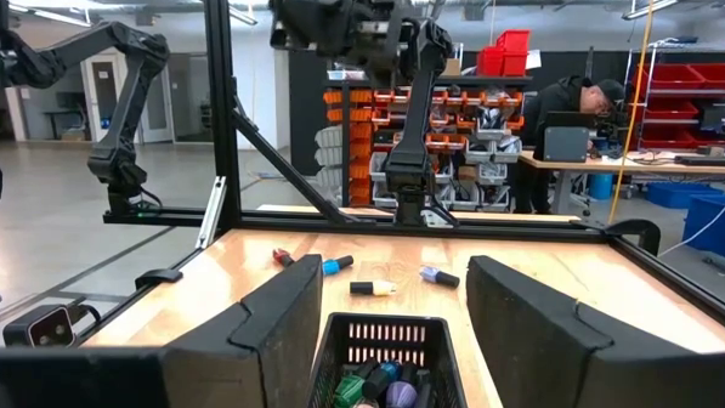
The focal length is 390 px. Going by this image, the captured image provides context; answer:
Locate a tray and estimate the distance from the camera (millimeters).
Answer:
(381, 345), 386 millimeters

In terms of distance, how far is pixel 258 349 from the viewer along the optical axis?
58mm

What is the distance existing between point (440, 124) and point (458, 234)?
154.8cm

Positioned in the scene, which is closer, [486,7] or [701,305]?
[701,305]

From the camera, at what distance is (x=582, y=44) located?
4755 millimetres

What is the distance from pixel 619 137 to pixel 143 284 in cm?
299.0

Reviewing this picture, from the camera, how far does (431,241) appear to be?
0.74 metres

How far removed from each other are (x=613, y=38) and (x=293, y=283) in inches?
231.70

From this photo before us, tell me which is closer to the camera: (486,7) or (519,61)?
(519,61)

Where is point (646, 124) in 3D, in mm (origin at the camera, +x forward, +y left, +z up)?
(3458, -2473, 693)

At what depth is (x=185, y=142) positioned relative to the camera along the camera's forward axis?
5297 millimetres

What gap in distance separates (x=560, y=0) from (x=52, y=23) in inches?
245.77

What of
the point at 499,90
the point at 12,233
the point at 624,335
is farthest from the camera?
the point at 12,233

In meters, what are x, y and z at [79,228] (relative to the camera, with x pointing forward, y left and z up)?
(3.398, 2.520, -0.222)

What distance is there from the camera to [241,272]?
1.994ft

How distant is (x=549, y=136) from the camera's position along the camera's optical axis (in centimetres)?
216.1

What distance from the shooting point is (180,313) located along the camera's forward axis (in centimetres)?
48.9

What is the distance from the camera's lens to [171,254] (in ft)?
9.53
